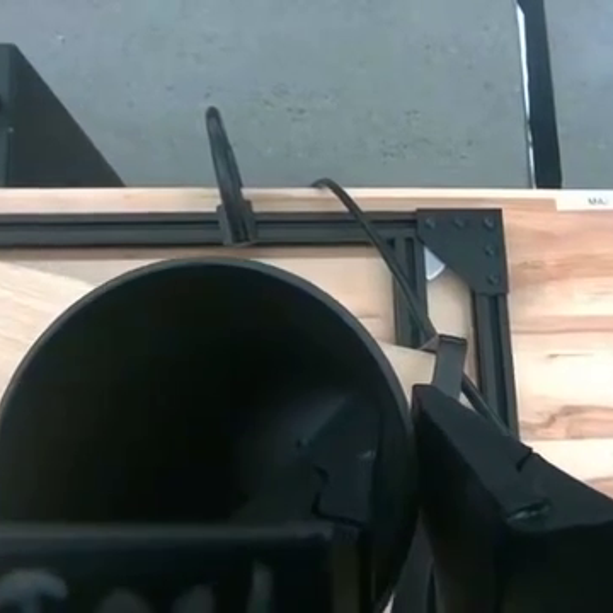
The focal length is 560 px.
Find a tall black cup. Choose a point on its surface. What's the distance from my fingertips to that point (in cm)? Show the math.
Where the fingertips would meet: at (394, 405), depth ~ 10.9 cm
Tall black cup: at (205, 377), depth ~ 14.1 cm
Forward = object depth - fingertip depth = 14.1 - 10.9 = 3.2 cm
Right of the fingertips ~ -4.5 cm
Down from the fingertips ~ -0.2 cm
Straight-line distance = sqrt(forward**2 + right**2 + down**2) = sqrt(3.2**2 + (-4.5)**2 + (-0.2)**2) = 5.5 cm
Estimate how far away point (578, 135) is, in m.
1.365
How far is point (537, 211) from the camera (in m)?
0.409
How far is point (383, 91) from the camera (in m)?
1.362
